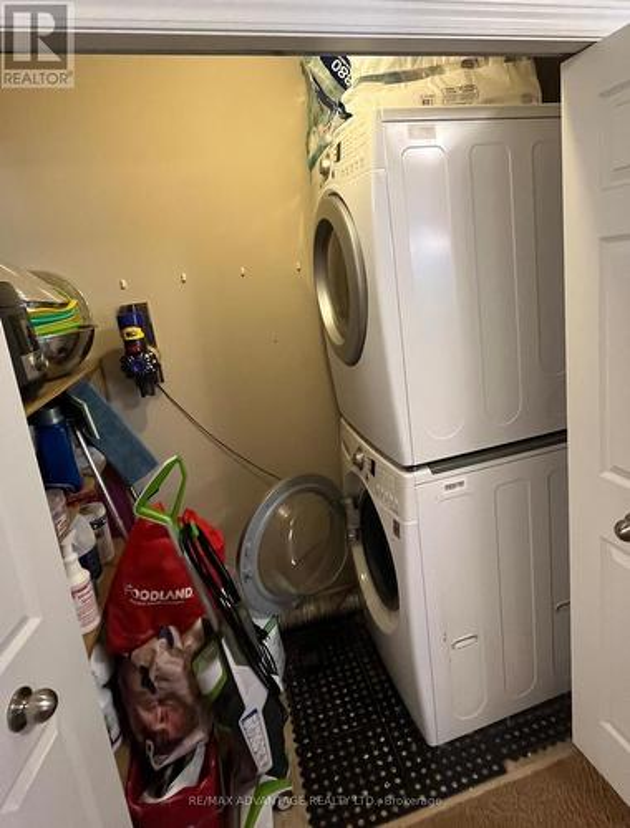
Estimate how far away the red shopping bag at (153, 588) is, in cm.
128.0
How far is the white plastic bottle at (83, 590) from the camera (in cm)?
121.0
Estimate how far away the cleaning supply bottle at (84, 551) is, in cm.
132.7
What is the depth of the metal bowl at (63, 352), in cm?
131.2
